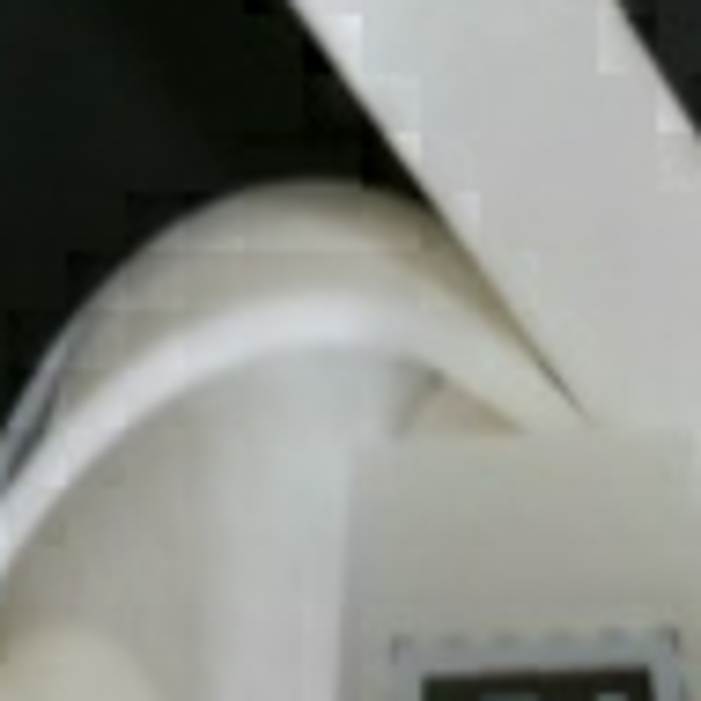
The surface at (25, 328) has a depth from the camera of 14.9 centimetres.
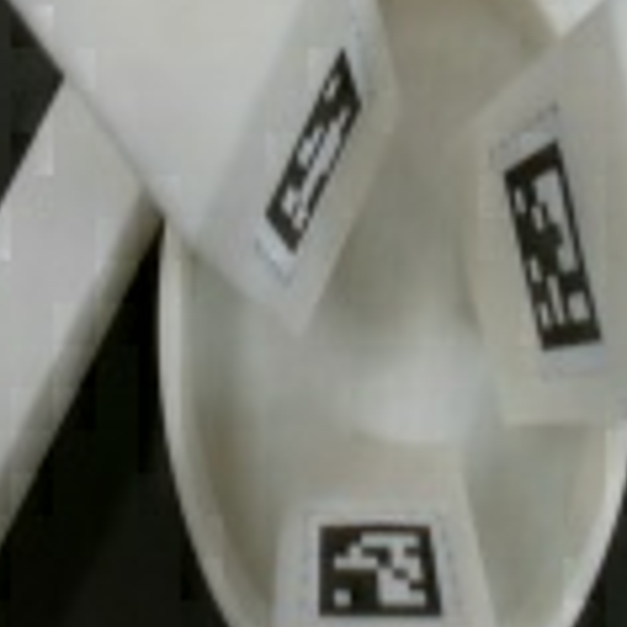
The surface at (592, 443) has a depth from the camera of 17.5 centimetres.
